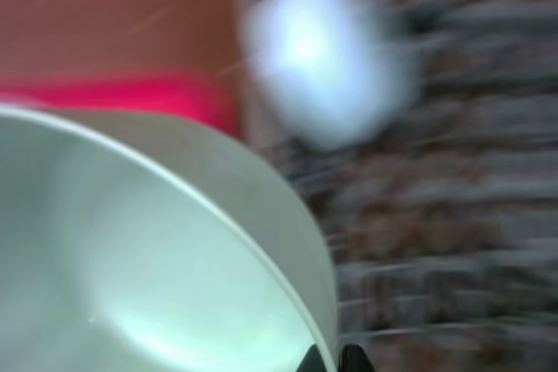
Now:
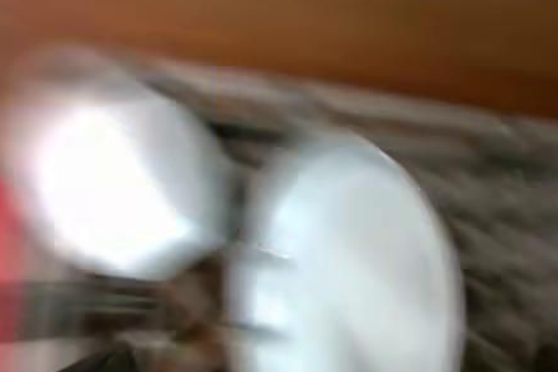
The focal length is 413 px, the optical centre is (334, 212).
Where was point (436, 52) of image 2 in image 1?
out of view
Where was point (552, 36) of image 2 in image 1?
out of view
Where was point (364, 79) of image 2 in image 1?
out of view
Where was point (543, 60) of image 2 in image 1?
out of view
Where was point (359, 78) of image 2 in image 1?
out of view
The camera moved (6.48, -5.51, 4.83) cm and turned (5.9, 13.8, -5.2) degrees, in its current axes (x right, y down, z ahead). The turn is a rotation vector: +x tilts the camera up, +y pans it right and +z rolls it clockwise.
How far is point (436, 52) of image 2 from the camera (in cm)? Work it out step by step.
Match in image 1: out of view, so can't triangulate
Depth ~ 42.9 cm
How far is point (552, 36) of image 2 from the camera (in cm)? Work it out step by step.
Match in image 1: out of view, so can't triangulate
Depth ~ 42.7 cm
